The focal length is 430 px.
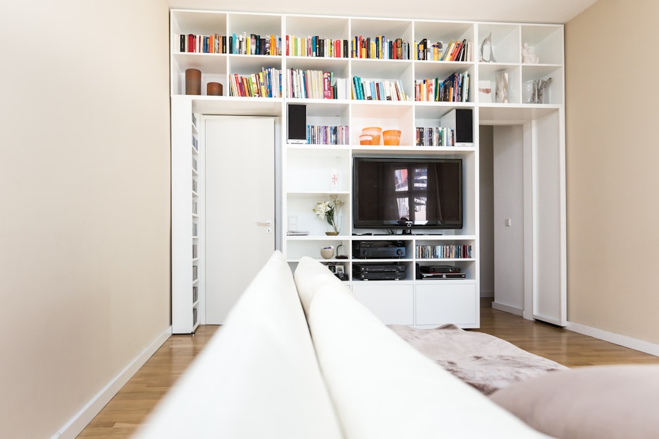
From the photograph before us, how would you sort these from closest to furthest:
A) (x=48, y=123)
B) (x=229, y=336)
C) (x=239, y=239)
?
(x=229, y=336) → (x=48, y=123) → (x=239, y=239)

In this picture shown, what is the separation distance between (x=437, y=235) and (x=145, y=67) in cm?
310

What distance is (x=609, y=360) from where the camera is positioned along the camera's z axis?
10.4ft

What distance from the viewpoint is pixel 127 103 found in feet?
9.41

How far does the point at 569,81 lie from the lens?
14.1 feet

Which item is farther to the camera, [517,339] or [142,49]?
[517,339]

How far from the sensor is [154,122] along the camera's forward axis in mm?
3537

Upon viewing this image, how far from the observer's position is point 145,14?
3.31 m

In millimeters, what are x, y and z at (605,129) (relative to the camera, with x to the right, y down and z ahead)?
(2454, -795, 3828)

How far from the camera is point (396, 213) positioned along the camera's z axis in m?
4.50

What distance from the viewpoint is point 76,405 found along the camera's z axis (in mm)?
2072

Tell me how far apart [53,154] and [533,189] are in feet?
14.5

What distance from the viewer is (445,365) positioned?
1461 mm

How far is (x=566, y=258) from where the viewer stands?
4.31 metres

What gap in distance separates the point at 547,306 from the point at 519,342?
1.03 meters

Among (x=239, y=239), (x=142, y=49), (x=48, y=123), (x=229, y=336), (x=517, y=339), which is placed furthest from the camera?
(x=239, y=239)

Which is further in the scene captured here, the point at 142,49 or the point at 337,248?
the point at 337,248

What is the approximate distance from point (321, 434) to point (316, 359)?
32 centimetres

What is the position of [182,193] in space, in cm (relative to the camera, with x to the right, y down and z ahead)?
(-138, -25, 404)

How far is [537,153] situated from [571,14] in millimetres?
1365

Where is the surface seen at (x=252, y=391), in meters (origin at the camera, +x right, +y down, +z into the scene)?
(-0.07, 0.16, 0.39)

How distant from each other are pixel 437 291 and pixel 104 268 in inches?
118
